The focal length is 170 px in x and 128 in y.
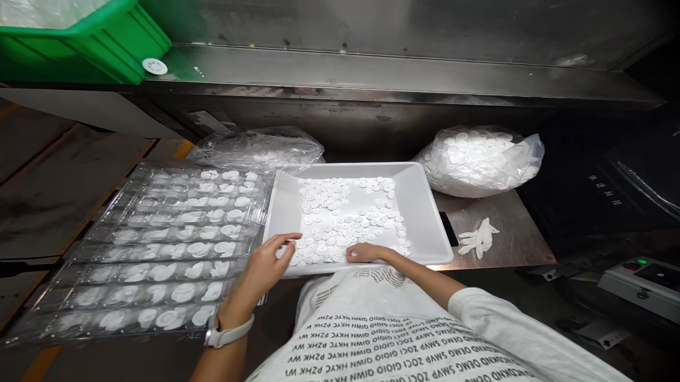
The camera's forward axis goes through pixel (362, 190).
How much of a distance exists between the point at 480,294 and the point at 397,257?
0.154 m

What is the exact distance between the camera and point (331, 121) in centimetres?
54.7

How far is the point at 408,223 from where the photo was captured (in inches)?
21.50

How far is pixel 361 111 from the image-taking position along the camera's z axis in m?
0.492

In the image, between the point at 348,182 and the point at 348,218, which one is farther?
the point at 348,182

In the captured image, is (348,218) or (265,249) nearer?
(265,249)

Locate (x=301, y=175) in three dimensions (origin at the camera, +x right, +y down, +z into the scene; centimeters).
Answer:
(-21.4, -7.1, 60.1)

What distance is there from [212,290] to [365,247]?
320mm

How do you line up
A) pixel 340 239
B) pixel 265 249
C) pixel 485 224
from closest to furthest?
1. pixel 265 249
2. pixel 340 239
3. pixel 485 224

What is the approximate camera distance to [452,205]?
61.7 centimetres

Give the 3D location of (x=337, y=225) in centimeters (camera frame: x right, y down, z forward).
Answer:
(-7.7, 14.8, 53.7)

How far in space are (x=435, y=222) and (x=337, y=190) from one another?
0.337 m

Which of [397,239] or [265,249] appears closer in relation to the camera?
[265,249]

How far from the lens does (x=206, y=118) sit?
1.598ft

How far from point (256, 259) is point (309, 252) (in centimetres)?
24.1

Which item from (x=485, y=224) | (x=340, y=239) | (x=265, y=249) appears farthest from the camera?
(x=485, y=224)

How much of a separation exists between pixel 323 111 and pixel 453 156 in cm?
39.4

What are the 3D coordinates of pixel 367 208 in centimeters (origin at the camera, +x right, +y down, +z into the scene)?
(2.0, 8.3, 57.6)

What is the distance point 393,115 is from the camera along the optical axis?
51.7 cm

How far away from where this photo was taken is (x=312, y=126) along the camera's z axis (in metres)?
0.574

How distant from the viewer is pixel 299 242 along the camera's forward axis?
0.499 m

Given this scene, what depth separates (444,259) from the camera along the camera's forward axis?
1.410 feet

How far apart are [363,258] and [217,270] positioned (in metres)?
0.307
